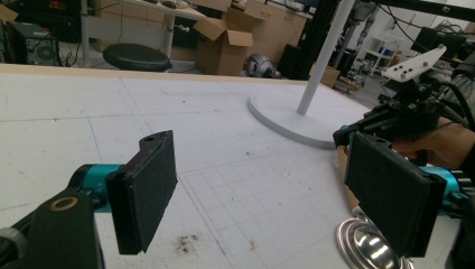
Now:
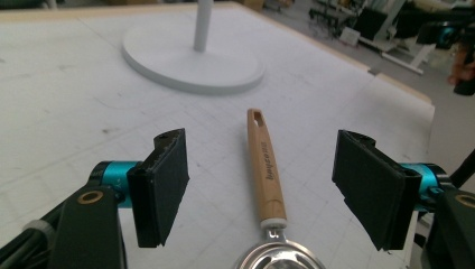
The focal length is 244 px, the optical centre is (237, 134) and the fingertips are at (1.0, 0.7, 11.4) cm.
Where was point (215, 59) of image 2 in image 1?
[312, 121]
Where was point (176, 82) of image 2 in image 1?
[289, 132]
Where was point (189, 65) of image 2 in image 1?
[296, 122]
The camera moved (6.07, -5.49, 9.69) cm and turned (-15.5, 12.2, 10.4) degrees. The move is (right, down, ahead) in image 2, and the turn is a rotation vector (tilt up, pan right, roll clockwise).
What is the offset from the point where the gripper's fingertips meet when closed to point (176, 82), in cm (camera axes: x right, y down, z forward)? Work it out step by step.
Match in image 1: (289, 132)
Lens distortion: small
Without the rotation = (289, 132) rotated by (15.5, -12.2, -10.4) degrees = (230, 60)
Shift in x = 230 − 176 = 54 px
Pixels from centre = 230 − 237 = -7 px
Depth = (focal length × move right − pixels from centre × move ahead) / shift = (244 × 6.07 − (-7) × 9.69) / 54 = (1481.08 − (-67.83)) / 54 = 1548.91 / 54 = 28.7 cm
Right of the camera = (x − centre x) × depth / focal length = (176 − 237) × 28.7 / 244 = -7.2 cm
Down from the camera = (y − centre y) × depth / focal length = (82 − 134) × 28.7 / 244 = -6.1 cm
From the fingertips = (right, down, depth) − fingertips = (-7.2, -6.1, 28.7) − (1.0, 0.7, 11.4) = (-8.2, -6.8, 17.3) cm
Would closing now pinch that exact spot? no
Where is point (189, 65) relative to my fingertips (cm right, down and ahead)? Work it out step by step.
Match in image 1: (296, 122)
Lens distortion: small
Without the rotation = (296, 122) rotated by (15.5, -12.2, -10.4) degrees = (235, 48)
Shift in x = 235 − 189 = 46 px
Pixels from centre = 235 − 237 = -2 px
Depth = (focal length × move right − pixels from centre × move ahead) / shift = (244 × 6.07 − (-2) × 9.69) / 46 = (1481.08 − (-19.38)) / 46 = 1500.46 / 46 = 32.6 cm
Right of the camera = (x − centre x) × depth / focal length = (189 − 237) × 32.6 / 244 = -6.4 cm
Down from the camera = (y − centre y) × depth / focal length = (65 − 134) × 32.6 / 244 = -9.2 cm
From the fingertips = (right, down, depth) − fingertips = (-6.4, -9.2, 32.6) − (1.0, 0.7, 11.4) = (-7.4, -9.9, 21.2) cm
Would closing now pinch that exact spot? no
